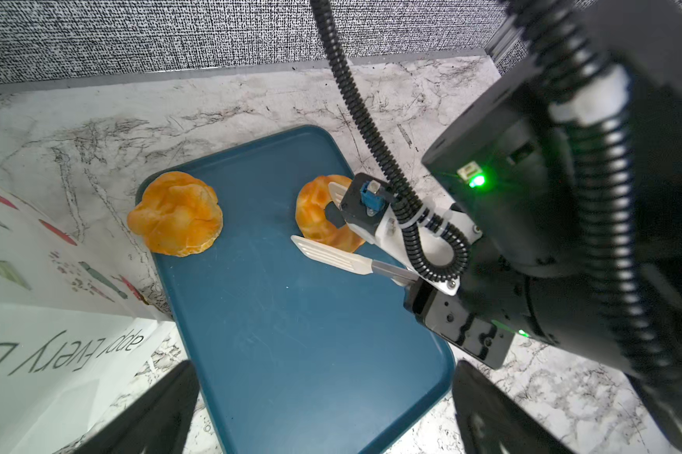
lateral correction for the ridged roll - 148 millimeters left
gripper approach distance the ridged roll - 186 millimeters
